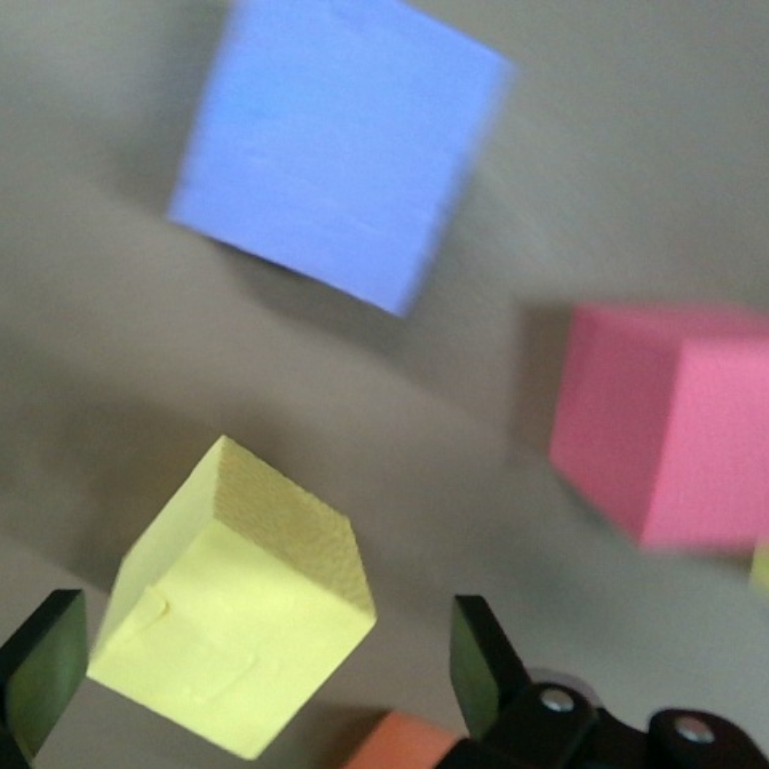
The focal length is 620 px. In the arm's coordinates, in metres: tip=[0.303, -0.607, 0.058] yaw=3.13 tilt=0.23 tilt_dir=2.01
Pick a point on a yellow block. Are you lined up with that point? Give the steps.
Yellow block: pixel (233, 601)
Spot straight below the gripper: (269, 605)
Gap right in the image ≈ -0.010 m
Gap up in the image ≈ 0.002 m
Image right, in the arm's axes = (cos(yaw), sin(yaw)) = (cos(3.13), sin(3.13)) = (-1.000, 0.012)
Image up, in the arm's axes = (-sin(yaw), cos(yaw)) = (-0.012, -1.000)
Move = gap right * image right + gap up * image up = -0.010 * (-1.000, 0.012) + 0.002 * (-0.012, -1.000) = (0.010, -0.002) m
Goal = tip + move = (0.303, -0.607) + (0.010, -0.002) = (0.313, -0.609) m
Distance to move = sqrt(0.010^2 + (-0.002)^2) = 0.010 m
Lined up (within 0.02 m)? 0.010 < 0.02, so yes
